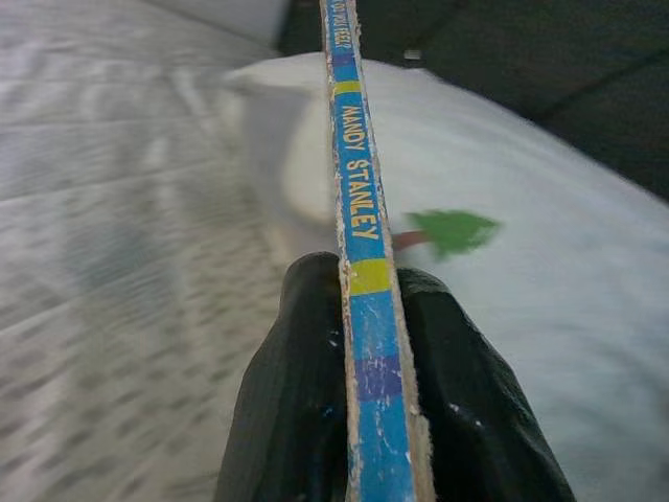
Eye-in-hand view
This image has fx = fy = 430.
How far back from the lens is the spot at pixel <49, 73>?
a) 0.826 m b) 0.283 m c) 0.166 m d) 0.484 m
d) 0.484 m

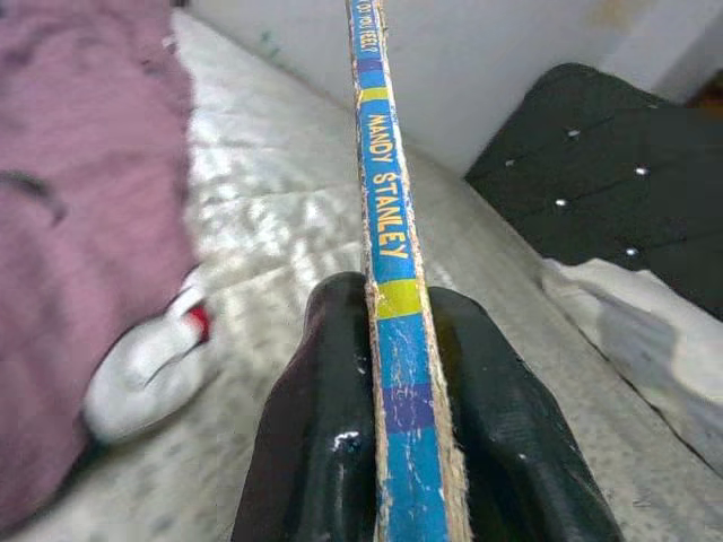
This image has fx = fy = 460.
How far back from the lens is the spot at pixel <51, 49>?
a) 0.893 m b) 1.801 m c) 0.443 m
c) 0.443 m

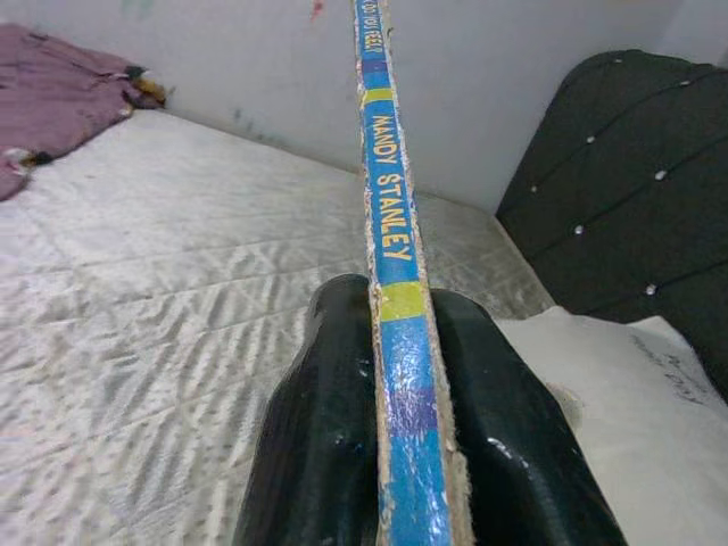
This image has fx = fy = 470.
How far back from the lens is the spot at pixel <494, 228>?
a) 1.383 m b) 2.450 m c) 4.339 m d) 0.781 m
a) 1.383 m

